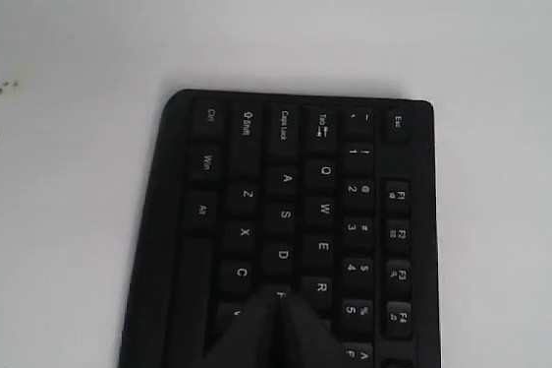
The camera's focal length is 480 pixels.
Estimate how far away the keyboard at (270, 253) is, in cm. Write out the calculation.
Physical size ≈ 14.3 cm
Edge pixels: (136, 253), (436, 255)
Size in pixels = sqrt((436 - 136)^2 + (255 - 253)^2) = 300 px
Distance from the camera = focal length * physical size / size in pixels = 480 * 14.3 / 300 = 22.9 cm
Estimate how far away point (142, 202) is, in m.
0.248
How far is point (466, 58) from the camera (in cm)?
27.1
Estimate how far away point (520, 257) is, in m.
0.246
